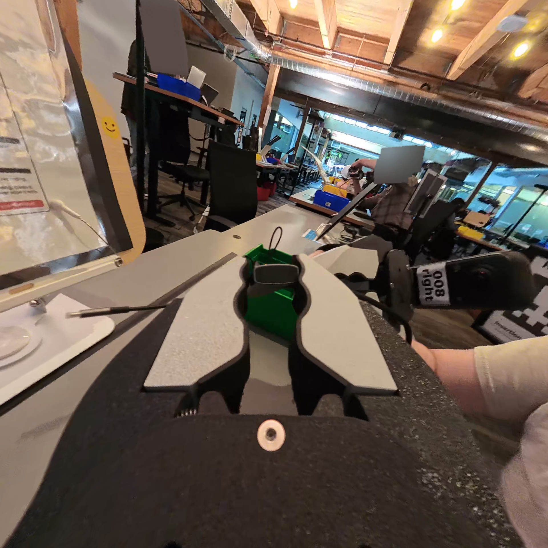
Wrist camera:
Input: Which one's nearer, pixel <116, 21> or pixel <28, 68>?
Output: Pixel <28, 68>.
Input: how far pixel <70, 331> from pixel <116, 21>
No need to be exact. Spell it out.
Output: Five hundred ninety-four centimetres.
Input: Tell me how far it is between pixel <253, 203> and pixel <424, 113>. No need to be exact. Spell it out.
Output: Five hundred fifty-seven centimetres.
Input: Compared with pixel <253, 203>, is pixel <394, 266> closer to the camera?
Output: Yes.
